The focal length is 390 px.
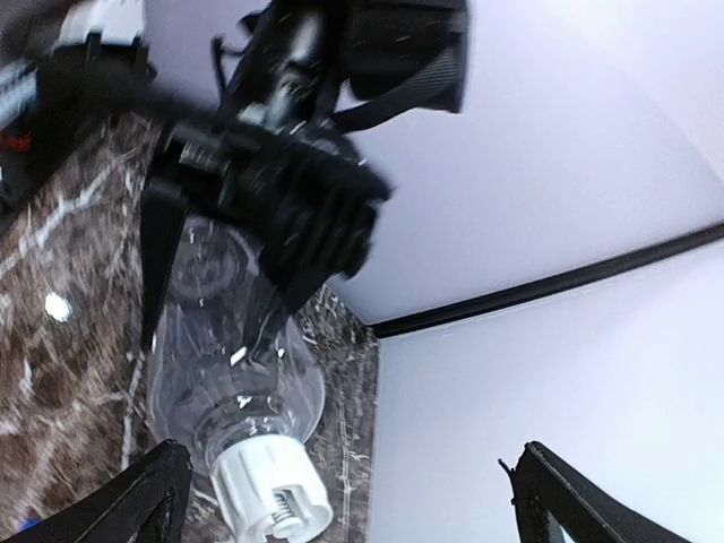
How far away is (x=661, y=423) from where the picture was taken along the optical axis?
0.48 metres

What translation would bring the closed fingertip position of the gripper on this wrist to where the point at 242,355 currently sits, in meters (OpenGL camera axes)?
(-0.036, 0.024, -0.029)

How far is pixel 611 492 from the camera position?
0.47 meters

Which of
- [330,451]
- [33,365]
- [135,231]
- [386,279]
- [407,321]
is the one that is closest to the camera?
[33,365]

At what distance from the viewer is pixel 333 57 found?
0.18 m

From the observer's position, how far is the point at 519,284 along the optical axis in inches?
30.72

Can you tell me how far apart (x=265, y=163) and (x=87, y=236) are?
344 millimetres

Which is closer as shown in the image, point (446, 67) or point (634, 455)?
point (446, 67)

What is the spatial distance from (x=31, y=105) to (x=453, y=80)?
368 millimetres

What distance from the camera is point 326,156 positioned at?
0.295 ft

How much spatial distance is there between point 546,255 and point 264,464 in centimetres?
74.0

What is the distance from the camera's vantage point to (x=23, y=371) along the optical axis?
241 mm

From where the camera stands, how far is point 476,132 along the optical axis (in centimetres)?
51.8

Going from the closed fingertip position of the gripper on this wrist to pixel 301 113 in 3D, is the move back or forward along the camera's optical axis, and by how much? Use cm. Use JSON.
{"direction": "forward", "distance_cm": 7.9}

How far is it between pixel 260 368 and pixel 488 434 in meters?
0.66

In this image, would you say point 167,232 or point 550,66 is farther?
point 550,66

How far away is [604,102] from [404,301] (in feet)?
1.86

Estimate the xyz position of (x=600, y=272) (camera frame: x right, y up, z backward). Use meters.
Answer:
(0.518, 0.000, -0.694)

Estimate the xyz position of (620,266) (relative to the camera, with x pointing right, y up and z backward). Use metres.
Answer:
(0.560, 0.012, -0.674)

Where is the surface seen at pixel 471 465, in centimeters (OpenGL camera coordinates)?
(22.1, -35.7, -63.3)

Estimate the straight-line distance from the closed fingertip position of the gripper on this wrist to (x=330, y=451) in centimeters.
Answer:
56.1

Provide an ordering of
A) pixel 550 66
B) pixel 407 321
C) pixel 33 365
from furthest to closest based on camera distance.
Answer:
pixel 407 321 > pixel 550 66 > pixel 33 365

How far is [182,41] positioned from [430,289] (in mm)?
651

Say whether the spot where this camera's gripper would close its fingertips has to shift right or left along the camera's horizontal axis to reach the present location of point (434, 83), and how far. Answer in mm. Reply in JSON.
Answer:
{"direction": "right", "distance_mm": 37}

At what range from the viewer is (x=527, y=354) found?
2.320ft

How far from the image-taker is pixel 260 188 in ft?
0.31
